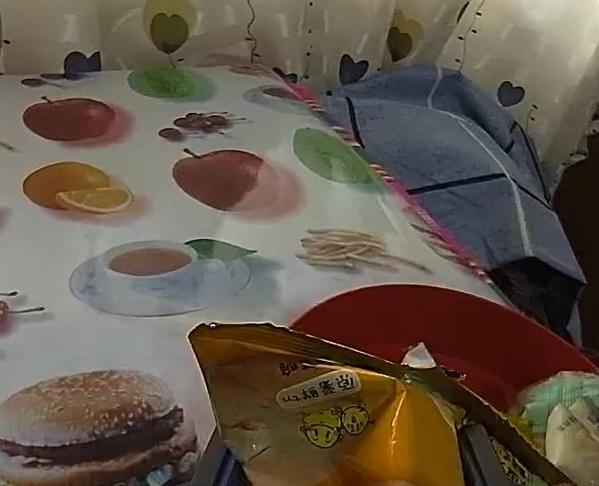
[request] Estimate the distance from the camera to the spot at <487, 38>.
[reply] 77.1 centimetres
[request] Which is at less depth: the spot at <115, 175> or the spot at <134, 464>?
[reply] the spot at <134, 464>
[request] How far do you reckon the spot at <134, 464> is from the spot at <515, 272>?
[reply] 49.7 centimetres
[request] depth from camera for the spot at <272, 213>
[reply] 39.4 centimetres
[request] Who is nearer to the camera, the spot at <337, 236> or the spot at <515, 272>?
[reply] the spot at <337, 236>
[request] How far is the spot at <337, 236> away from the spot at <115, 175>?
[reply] 16.2 centimetres
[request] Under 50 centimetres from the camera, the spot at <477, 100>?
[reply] no
